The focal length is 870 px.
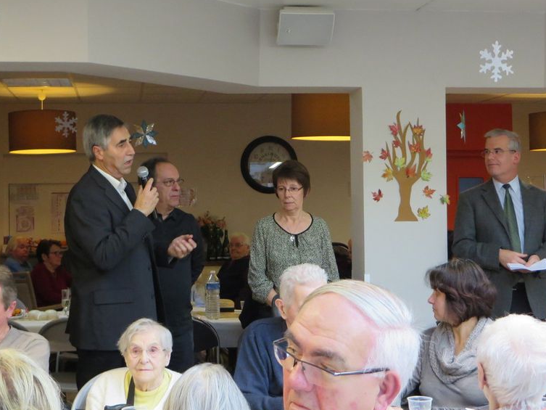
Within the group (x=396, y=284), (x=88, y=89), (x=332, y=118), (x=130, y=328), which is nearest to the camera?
(x=130, y=328)

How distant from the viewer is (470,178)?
1037cm

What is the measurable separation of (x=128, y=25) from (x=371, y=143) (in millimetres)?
1904

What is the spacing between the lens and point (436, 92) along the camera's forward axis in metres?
6.14

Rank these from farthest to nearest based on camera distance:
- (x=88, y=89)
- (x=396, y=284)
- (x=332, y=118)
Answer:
(x=88, y=89) → (x=332, y=118) → (x=396, y=284)

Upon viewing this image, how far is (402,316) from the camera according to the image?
5.01ft

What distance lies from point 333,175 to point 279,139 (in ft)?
2.88

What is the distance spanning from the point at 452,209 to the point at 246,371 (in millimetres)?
7147

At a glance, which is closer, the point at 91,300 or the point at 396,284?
the point at 91,300

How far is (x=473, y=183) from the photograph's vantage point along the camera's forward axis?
1041 cm

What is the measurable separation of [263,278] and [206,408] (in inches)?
98.1

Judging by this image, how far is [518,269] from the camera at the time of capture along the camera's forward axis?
504 centimetres

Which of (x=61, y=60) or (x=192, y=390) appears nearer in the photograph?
(x=192, y=390)

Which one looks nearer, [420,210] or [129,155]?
[129,155]

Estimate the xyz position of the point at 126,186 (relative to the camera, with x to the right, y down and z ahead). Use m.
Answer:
(-0.71, -0.09, 4.22)

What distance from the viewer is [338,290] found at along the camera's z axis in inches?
60.4

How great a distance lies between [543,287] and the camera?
5.27 metres

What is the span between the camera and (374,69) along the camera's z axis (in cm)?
605

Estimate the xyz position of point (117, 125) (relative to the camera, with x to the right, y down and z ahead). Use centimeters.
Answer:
(-73, -37, 403)

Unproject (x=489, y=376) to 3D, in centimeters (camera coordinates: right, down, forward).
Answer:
(62, 49, 253)

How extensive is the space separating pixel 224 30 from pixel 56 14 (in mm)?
1223

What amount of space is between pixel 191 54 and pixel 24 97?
220 inches

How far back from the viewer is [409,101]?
610 centimetres
